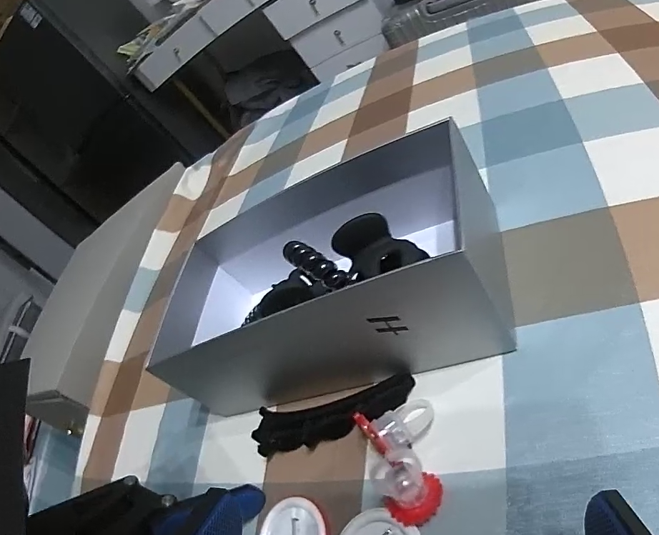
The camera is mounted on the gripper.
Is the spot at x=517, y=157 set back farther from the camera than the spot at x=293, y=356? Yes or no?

yes

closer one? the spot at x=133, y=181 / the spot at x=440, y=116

the spot at x=440, y=116

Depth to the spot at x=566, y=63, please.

0.30 m

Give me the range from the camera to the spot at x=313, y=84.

1.74 m

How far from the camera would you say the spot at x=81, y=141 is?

1.91 m

